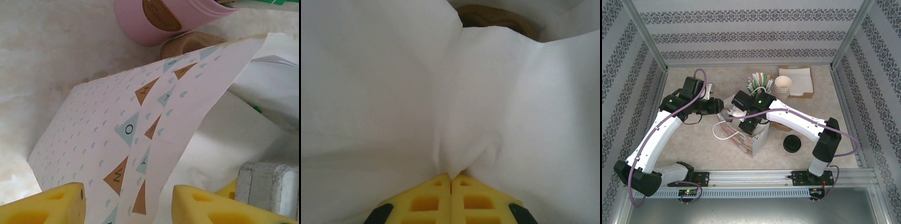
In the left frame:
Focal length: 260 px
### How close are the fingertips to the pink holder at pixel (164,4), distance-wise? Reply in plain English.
Distance from the fingertips to the pink holder at pixel (164,4): 23.8 cm.

